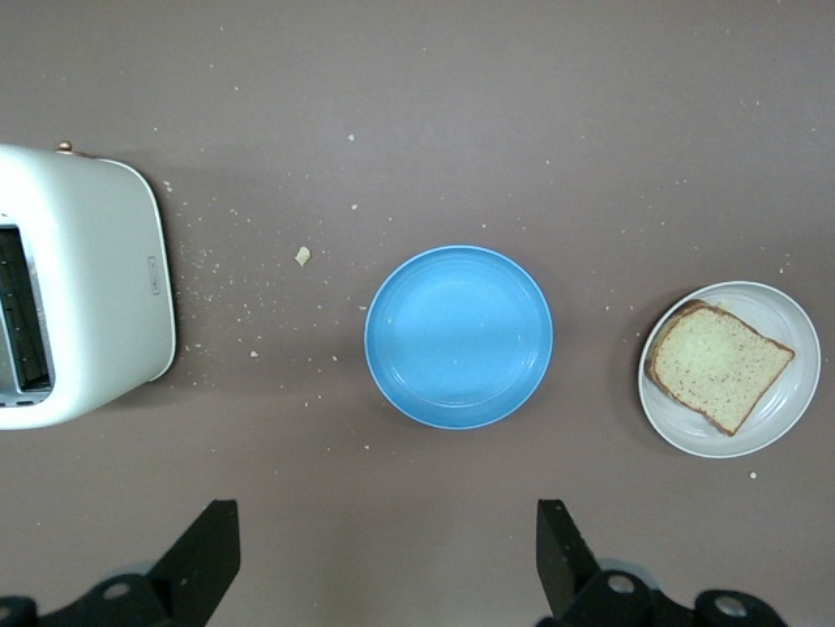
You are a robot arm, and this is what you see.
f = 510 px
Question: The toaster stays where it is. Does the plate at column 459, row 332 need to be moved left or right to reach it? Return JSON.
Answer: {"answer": "left"}

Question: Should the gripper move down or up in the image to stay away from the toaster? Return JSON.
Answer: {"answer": "down"}

